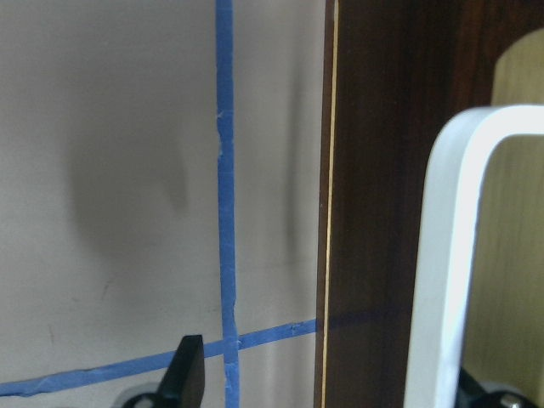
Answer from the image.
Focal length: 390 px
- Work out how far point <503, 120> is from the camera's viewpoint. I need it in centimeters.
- 12.1 centimeters
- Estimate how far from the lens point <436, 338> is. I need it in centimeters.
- 12.0 centimeters
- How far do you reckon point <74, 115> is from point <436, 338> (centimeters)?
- 19.2 centimeters
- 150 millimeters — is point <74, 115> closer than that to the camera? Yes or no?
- no
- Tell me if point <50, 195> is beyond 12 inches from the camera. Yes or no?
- no
